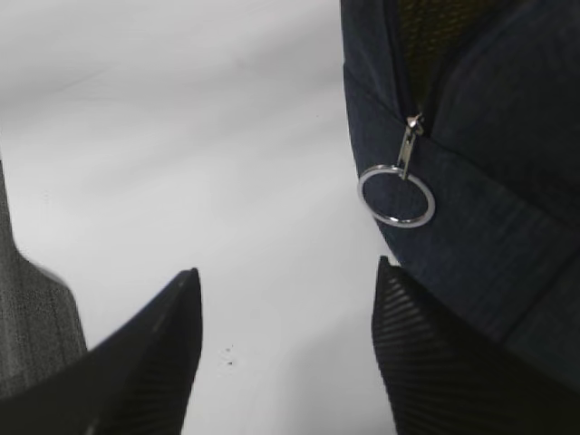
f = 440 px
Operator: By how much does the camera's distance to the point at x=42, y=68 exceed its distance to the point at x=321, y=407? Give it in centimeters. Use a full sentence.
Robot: Behind the point at x=321, y=407, at a greater camera distance, sits the point at x=42, y=68, by 22.0cm.
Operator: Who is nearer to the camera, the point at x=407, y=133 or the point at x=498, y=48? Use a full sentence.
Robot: Comparing the point at x=407, y=133 with the point at x=498, y=48, the nearer to the camera is the point at x=498, y=48.
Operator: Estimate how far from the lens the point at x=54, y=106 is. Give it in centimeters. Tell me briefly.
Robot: From the lens, the point at x=54, y=106 is about 36.2cm away.
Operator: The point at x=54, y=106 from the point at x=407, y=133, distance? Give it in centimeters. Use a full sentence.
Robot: In the real scene, the point at x=54, y=106 and the point at x=407, y=133 are separated by 32.0cm, point to point.
